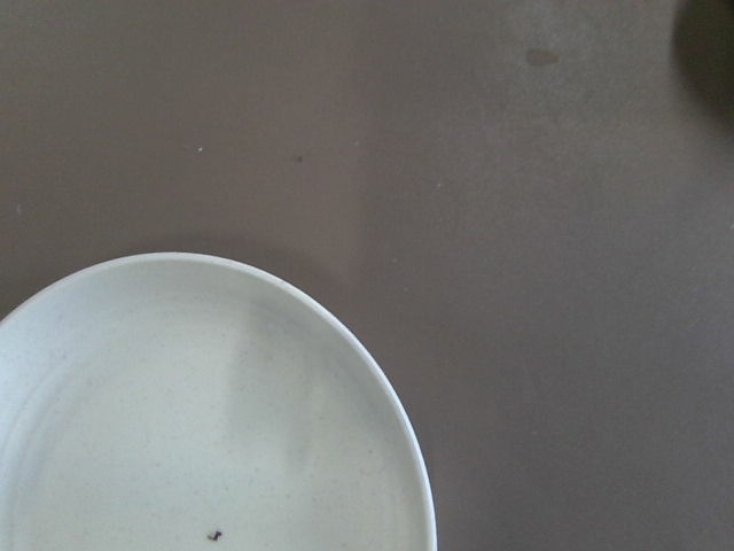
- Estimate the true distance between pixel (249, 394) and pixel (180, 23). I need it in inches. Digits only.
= 7.1
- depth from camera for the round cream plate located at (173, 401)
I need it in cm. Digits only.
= 21.7
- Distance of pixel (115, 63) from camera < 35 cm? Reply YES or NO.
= YES
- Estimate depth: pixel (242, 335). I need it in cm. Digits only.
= 21.6
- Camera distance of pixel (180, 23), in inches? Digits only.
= 10.1
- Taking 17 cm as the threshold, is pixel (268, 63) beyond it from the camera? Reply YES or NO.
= YES
